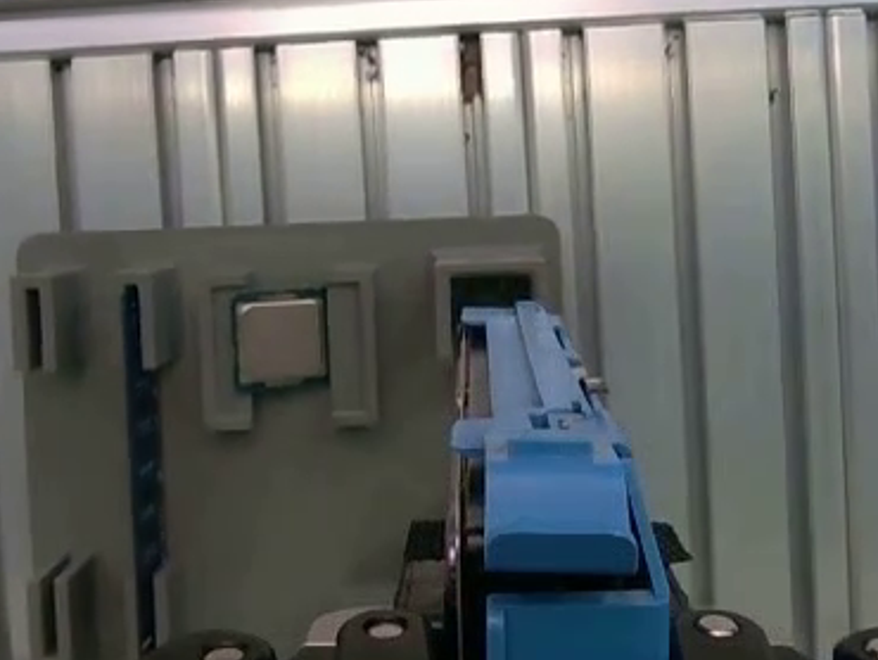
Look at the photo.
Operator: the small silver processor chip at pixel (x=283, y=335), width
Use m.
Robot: 0.033 m.
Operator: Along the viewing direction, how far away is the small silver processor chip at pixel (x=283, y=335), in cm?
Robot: 35.1 cm.
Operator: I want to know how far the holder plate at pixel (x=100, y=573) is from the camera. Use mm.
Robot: 359 mm.
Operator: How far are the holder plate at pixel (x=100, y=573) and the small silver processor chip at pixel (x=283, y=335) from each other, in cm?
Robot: 11.8 cm.
